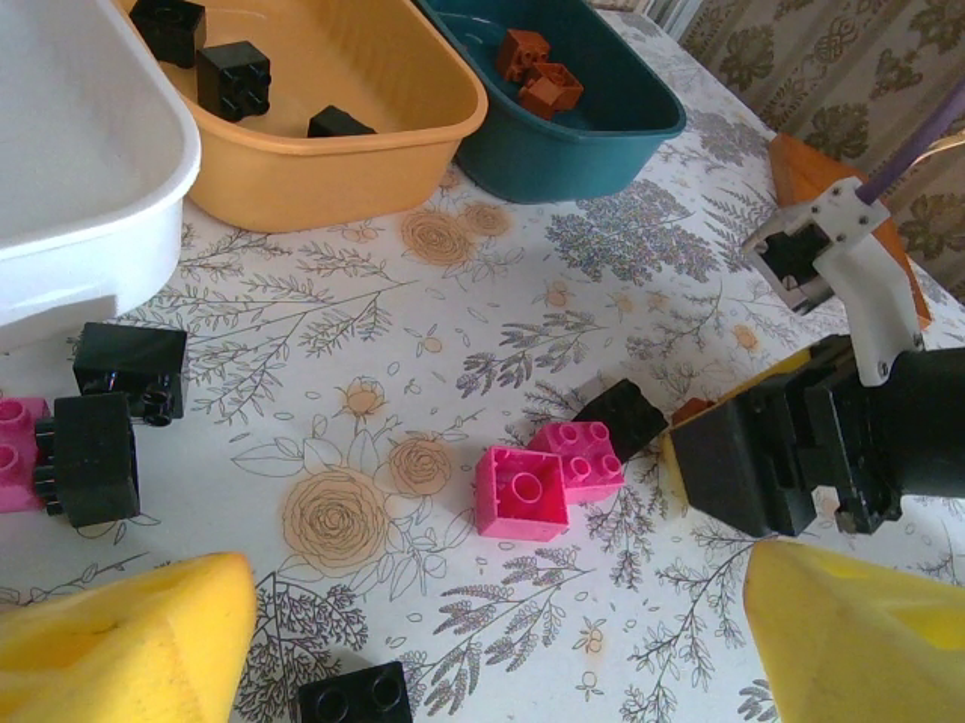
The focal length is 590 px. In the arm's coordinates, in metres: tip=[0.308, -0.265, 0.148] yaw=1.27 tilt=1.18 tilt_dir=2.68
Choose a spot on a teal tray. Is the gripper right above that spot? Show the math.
Teal tray: at (573, 158)
Where the gripper would land: (367, 701)
Offset right in the image ≈ 0.078 m
Offset up in the image ≈ 0.281 m
Image right, in the arm's axes = (cos(yaw), sin(yaw)) = (cos(1.27), sin(1.27)) = (0.296, 0.955)
Image up, in the arm's axes = (-sin(yaw), cos(yaw)) = (-0.955, 0.296)
Move = offset right × image right + offset up × image up = 0.078 × (0.296, 0.955) + 0.281 × (-0.955, 0.296) = (-0.245, 0.158) m
New position = tip + move = (0.308, -0.265) + (-0.245, 0.158) = (0.063, -0.107) m
Length of the move = √((-0.245)² + 0.158²) = 0.292 m
Lined up (within 0.02 m)? 0.292 ≥ 0.02, so no
